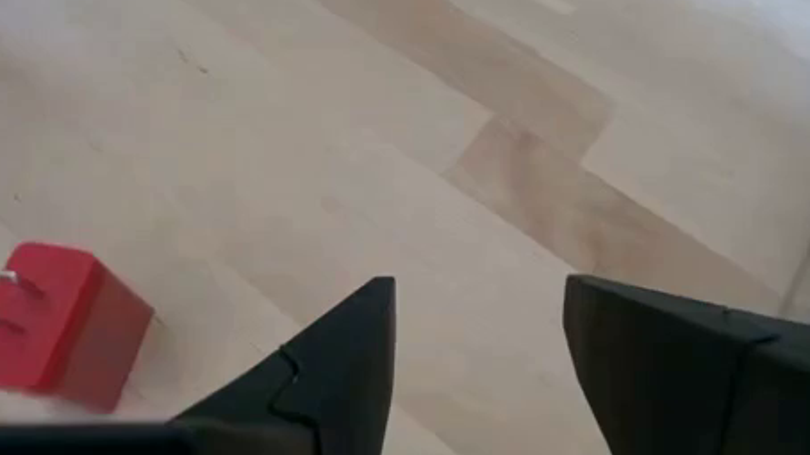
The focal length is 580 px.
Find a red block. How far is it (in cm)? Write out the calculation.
Location: (52, 347)
Edges: (30, 394), (86, 252)
Span in the image = √((86 - 30)² + (394 - 252)²) = 153 px
Actual span ≈ 4.5 cm
Distance = focal length · actual span / span in the image = 580 · 4.5 / 153 = 17.1 cm
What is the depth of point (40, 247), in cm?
19.1
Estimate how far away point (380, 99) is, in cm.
29.6
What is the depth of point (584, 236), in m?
0.265
